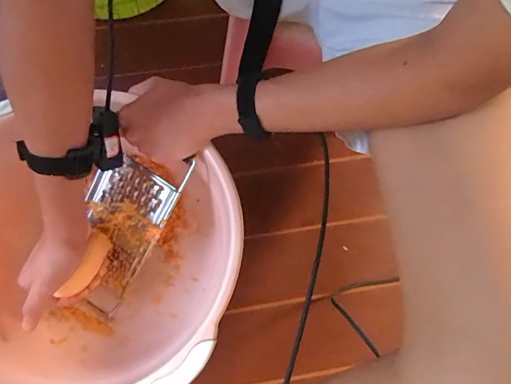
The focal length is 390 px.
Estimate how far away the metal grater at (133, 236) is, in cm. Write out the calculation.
Edge pixels: (189, 158), (106, 317)
Physical size ≈ 23.8 cm
Apparent size = sqrt((189 - 106)^2 + (317 - 158)^2) = 179 px
Depth = focal length * physical size / apparent size = 390 * 23.8 / 179 = 51.9 cm
